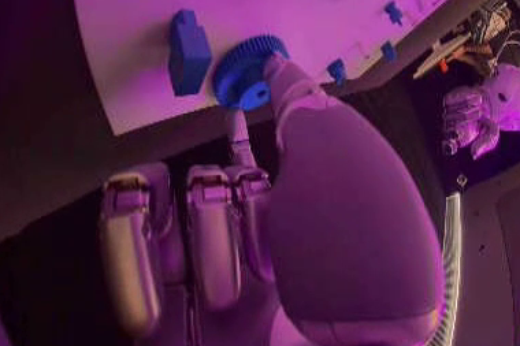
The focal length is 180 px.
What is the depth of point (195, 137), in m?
0.200
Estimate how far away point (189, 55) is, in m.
0.061
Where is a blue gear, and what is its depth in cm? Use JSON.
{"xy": [238, 82], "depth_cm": 11.8}
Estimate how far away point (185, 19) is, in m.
0.064
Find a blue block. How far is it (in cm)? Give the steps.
Location: (190, 58)
Edges: (190, 11), (190, 93)
Apparent size = 93 − 11 = 82 px
True size ≈ 3.0 cm
Depth = focal length × true size ÷ apparent size = 180 × 3.0 ÷ 82 = 6.6 cm
